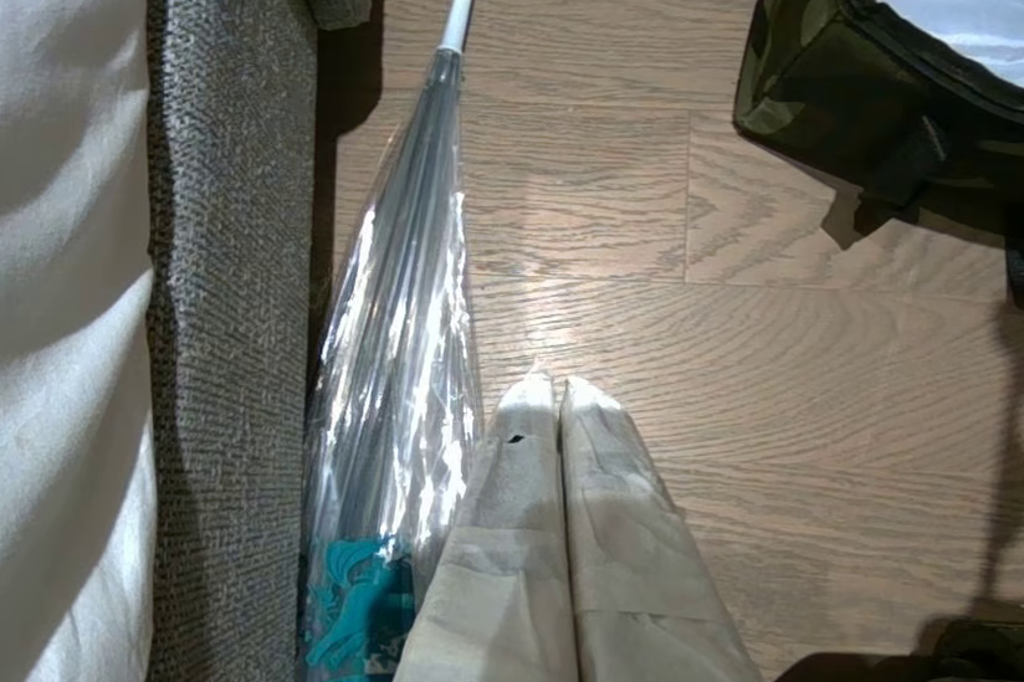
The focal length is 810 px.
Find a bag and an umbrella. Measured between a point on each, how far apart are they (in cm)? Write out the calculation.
Bag: at (943, 111), depth ≈ 46.2 cm
Umbrella: at (392, 421), depth ≈ 55.2 cm
Offset across the image ≈ 37.2 cm
Depth offset = 55.2 − 46.2 = 9.0 cm
Straight-line distance = √(offset across the image² + depth offset²) = √(37.2² + 9.0²) = 38.3 cm
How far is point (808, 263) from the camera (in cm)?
59.9
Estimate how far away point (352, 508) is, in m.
0.53
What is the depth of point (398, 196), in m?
0.59
